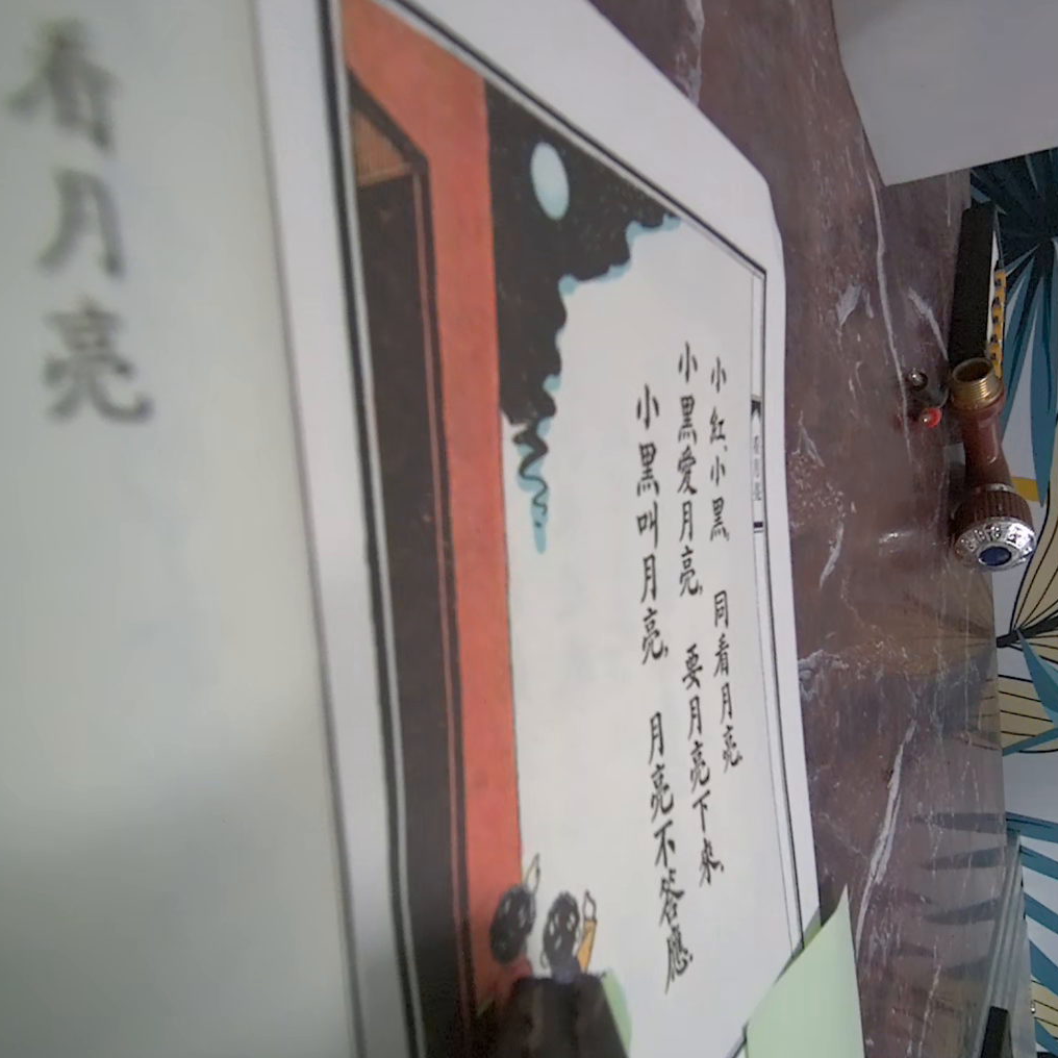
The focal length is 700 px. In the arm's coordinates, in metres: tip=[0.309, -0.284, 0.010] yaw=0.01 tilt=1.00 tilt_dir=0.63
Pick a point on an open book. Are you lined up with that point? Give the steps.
Open book: pixel (634, 631)
Where the gripper would land if it went straight down: (526, 990)
Gap right in the image ≈ 0.029 m
Gap up in the image ≈ 0.048 m
Image right, in the arm's axes = (cos(yaw), sin(yaw)) = (cos(0.01), sin(0.01)) = (1.000, 0.010)
Image up, in the arm's axes = (-sin(yaw), cos(yaw)) = (-0.010, 1.000)
Move = gap right × image right + gap up × image up = 0.029 × (1.000, 0.010) + 0.048 × (-0.010, 1.000) = (0.029, 0.048) m
New position = tip + move = (0.309, -0.284) + (0.029, 0.048) = (0.338, -0.236) m
Length of the move = √(0.029² + 0.048²) = 0.056 m
Lined up (within 0.02 m)? 0.056 ≥ 0.02, so no
